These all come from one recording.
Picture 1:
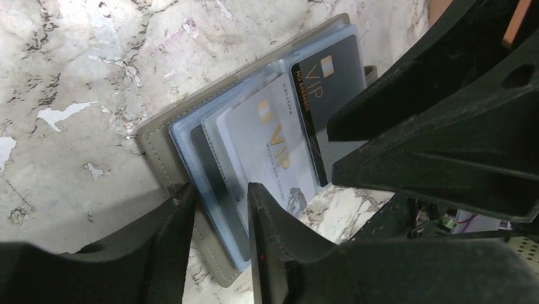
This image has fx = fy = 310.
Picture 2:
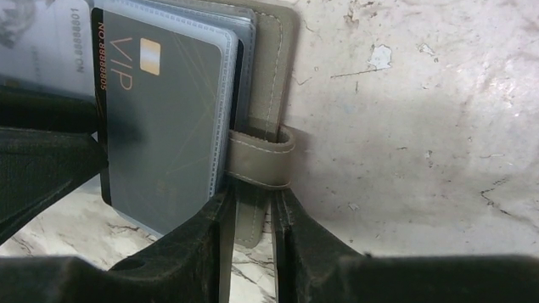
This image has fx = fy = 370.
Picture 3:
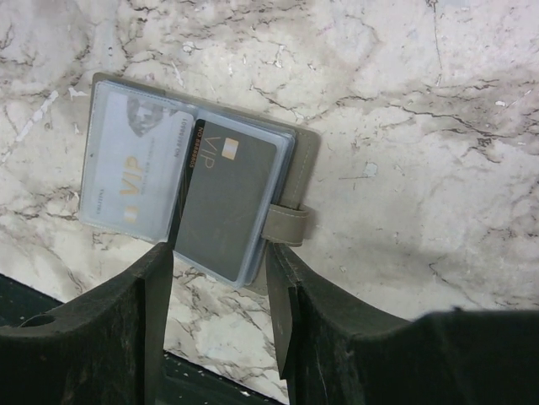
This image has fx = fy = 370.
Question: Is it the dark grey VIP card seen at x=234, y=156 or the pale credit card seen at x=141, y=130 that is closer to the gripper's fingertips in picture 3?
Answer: The dark grey VIP card.

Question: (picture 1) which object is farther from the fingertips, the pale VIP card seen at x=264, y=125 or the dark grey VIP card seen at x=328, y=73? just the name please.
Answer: The dark grey VIP card.

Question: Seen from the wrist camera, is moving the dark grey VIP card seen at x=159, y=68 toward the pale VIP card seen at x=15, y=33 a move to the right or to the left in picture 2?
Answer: Left.

